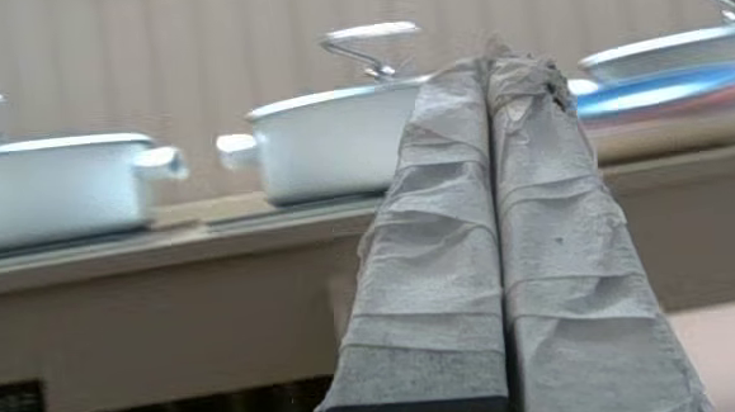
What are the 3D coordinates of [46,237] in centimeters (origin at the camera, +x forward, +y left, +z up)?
(77.0, 29.3, -2.8)

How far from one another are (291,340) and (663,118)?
380 mm

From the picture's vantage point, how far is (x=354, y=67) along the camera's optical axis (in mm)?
1159

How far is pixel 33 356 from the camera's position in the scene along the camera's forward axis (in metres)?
0.601

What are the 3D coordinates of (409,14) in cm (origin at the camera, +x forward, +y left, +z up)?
(116.2, -6.1, 27.8)

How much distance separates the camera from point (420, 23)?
116.3cm

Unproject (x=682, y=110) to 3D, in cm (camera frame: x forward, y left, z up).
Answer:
(71.0, -28.3, 8.5)

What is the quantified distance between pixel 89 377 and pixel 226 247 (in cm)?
13.5

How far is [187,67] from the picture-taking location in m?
1.185

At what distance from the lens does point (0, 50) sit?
119.2 cm

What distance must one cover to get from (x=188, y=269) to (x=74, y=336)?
0.093 metres

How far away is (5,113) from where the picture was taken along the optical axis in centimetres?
118.9

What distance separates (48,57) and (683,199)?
925mm

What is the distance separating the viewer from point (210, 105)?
1188 millimetres

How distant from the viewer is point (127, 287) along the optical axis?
1.960 ft

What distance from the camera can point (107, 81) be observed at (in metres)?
1.190

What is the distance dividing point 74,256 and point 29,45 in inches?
28.37
